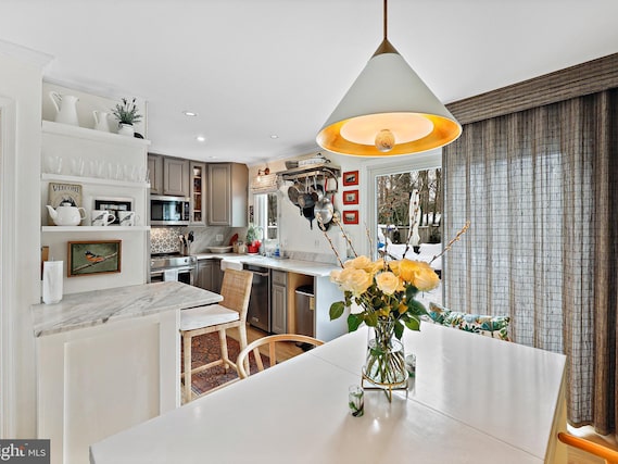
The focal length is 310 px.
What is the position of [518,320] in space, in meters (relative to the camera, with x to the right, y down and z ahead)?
(1.58, 0.66, 2.28)

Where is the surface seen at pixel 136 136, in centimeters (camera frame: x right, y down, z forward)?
(-131, -73, 246)

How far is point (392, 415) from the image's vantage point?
970 mm

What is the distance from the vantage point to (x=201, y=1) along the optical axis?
57.2 inches

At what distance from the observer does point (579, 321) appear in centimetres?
200

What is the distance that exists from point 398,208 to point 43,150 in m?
2.96

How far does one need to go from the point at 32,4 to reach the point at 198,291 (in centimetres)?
171

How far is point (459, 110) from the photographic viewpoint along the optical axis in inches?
99.2

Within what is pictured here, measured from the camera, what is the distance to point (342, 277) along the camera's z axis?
100 cm

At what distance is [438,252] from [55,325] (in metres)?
2.79

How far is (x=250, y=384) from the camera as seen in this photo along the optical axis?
3.82 ft

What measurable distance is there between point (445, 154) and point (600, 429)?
2198 mm

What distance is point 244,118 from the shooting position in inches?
121

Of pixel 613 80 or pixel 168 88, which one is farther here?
pixel 168 88

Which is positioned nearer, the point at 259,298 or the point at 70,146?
the point at 70,146

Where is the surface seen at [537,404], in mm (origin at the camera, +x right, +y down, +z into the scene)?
(765, 578, 1015)

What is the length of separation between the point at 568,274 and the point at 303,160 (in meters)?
2.92

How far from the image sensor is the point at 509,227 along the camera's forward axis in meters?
2.32

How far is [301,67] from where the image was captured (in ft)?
6.72

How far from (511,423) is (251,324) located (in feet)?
11.9

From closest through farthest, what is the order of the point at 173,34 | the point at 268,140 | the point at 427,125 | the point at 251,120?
the point at 427,125
the point at 173,34
the point at 251,120
the point at 268,140

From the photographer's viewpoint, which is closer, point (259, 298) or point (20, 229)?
point (20, 229)

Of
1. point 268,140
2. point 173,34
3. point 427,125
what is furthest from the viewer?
point 268,140
